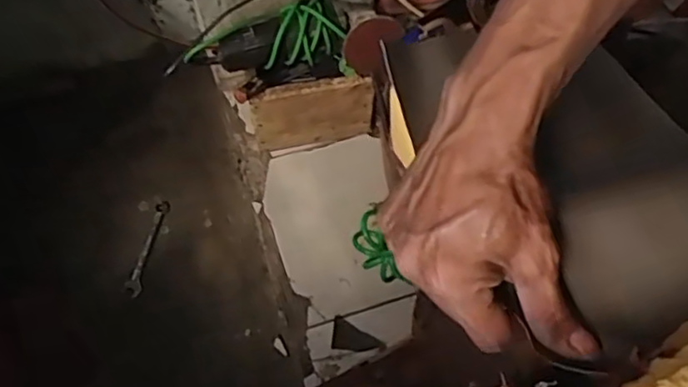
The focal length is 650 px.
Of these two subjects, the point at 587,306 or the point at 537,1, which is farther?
the point at 587,306

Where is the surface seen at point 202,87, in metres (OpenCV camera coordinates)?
(-0.249, -0.187, 1.151)

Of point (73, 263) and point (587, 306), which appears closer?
point (587, 306)

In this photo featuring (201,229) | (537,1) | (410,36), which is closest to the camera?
(537,1)

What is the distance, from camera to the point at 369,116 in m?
1.086

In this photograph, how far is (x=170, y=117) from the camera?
1130 mm

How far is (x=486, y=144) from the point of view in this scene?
0.327 meters

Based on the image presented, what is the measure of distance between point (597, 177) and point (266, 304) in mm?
724

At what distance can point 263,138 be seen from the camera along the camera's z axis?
1.074 m

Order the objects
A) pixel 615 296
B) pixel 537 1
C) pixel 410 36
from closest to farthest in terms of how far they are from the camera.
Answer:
pixel 537 1
pixel 615 296
pixel 410 36

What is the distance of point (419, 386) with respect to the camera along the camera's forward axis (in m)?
0.933

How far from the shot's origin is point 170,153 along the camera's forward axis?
1.113 m

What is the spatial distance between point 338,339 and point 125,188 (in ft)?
1.404

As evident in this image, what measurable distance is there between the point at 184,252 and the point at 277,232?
154 mm

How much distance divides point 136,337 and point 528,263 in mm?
793

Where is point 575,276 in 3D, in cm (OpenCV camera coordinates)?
(12.6, 4.5, 35.3)

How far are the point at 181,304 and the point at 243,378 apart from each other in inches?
5.94

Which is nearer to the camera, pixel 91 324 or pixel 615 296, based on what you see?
pixel 615 296

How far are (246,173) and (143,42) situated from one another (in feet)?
0.934

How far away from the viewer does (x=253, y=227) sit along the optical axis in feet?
3.531

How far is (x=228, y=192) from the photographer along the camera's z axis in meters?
1.094

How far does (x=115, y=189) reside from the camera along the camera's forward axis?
1070mm

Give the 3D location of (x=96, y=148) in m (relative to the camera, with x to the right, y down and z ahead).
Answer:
(-0.413, -0.074, 1.088)
